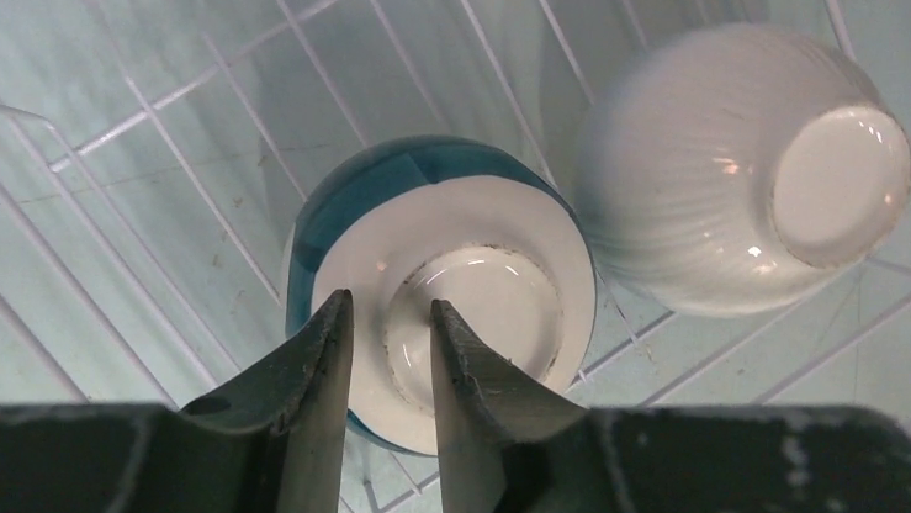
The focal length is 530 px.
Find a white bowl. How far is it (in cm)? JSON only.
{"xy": [742, 183], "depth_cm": 16.7}
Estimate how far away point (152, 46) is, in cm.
20.6
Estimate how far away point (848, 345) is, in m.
0.293
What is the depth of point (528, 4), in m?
0.229
